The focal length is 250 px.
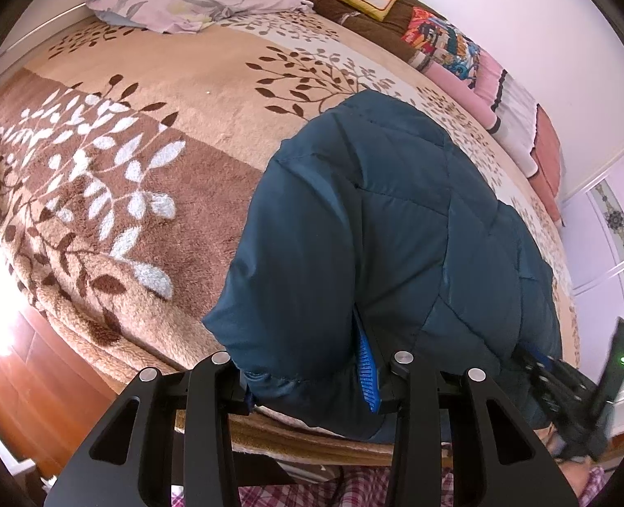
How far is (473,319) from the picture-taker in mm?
163

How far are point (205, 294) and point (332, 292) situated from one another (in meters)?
0.10

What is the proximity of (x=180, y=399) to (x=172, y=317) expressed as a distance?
3.60 inches

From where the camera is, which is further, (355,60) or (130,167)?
(355,60)

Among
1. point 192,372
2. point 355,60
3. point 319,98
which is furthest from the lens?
point 355,60

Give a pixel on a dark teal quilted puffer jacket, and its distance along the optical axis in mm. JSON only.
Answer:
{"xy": [378, 242], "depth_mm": 143}

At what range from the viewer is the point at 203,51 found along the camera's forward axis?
0.26 m

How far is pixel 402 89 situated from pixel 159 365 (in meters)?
0.67

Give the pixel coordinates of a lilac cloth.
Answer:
(194, 9)

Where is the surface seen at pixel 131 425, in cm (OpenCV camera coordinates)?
(-5.5, 5.2, 4.7)

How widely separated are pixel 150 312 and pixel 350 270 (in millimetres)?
127

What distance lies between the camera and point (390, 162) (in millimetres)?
162

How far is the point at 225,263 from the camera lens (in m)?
0.17

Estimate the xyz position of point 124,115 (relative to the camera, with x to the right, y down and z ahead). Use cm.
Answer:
(-19.3, -14.1, 17.3)

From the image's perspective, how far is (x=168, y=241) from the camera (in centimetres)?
15.9

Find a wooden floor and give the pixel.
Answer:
(21, 390)

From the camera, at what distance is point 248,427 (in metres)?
0.13

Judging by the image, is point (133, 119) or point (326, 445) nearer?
point (326, 445)

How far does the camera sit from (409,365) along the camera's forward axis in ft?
0.24

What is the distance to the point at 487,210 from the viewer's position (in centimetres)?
20.8
